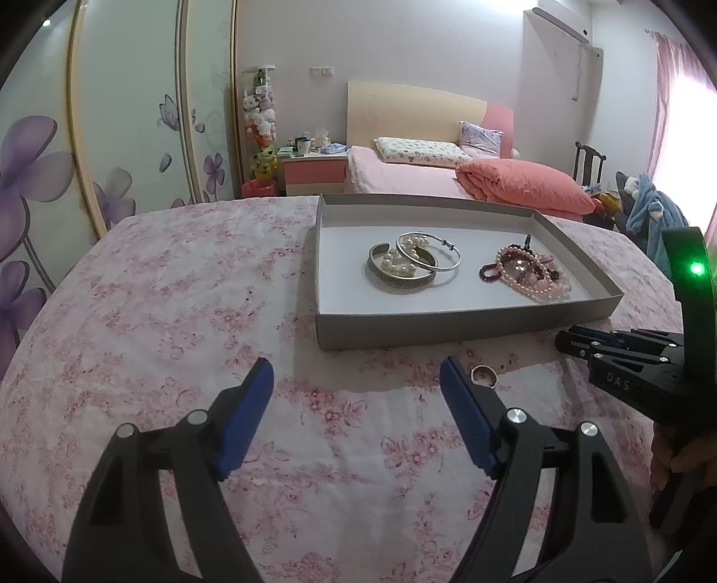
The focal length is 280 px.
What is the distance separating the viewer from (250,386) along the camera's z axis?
8.8 centimetres

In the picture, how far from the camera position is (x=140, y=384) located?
0.146m

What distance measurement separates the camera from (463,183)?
1.436 meters

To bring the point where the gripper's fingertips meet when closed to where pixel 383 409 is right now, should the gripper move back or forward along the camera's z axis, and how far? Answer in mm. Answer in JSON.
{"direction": "forward", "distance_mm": 24}

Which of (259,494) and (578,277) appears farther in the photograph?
(578,277)

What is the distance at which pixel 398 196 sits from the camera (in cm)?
33.0

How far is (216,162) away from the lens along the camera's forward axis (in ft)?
4.900

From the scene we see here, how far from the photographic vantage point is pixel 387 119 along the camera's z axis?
1.829 metres

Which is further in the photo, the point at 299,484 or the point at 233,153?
the point at 233,153

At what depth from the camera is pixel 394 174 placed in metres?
1.481

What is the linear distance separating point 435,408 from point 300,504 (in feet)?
0.320

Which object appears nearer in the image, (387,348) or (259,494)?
(259,494)

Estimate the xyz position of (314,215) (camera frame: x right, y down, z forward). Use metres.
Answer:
(-0.057, -0.102, 0.351)

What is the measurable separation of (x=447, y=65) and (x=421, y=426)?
2.491m

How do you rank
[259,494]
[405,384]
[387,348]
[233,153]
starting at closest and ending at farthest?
[259,494]
[405,384]
[387,348]
[233,153]

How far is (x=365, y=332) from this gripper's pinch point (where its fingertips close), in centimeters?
4.6

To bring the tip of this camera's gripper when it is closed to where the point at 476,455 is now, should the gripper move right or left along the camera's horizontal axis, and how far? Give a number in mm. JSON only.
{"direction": "right", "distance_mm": 37}

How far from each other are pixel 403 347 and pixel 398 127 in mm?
2170

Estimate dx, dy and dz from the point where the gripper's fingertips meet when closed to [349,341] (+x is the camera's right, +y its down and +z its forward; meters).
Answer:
(-0.005, -0.002, 0.050)

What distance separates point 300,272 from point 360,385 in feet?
0.420

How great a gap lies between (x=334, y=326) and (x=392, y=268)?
10.2cm

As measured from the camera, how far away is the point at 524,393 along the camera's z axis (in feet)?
0.524

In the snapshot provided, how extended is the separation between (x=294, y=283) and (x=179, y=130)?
1.406 meters

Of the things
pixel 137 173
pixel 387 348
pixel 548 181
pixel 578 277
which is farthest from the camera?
pixel 548 181

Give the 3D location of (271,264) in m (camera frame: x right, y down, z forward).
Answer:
(-0.085, -0.027, 0.261)

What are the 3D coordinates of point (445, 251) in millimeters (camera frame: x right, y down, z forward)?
(97, -46, 291)

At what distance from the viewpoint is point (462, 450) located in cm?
13.2
